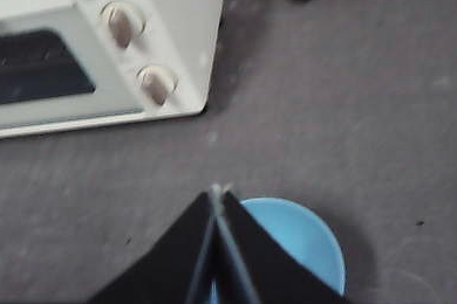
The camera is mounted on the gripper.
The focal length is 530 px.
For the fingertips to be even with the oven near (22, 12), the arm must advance 0.330 m.
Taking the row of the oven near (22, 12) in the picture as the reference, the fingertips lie below it.
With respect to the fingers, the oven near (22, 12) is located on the left.
